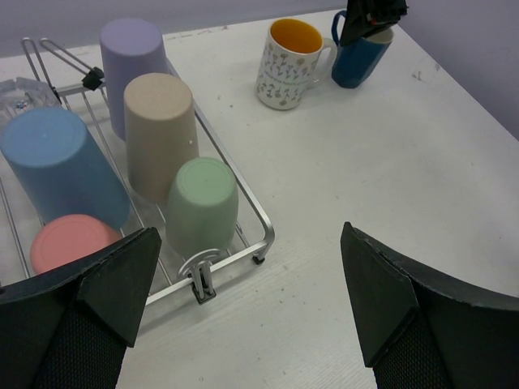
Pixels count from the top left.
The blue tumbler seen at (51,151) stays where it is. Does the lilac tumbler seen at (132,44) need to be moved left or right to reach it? Left.
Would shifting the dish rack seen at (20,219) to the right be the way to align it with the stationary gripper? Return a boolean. True
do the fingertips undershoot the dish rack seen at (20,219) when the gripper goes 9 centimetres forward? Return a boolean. True
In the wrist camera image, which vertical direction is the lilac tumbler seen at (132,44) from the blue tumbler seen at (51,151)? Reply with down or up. Up.
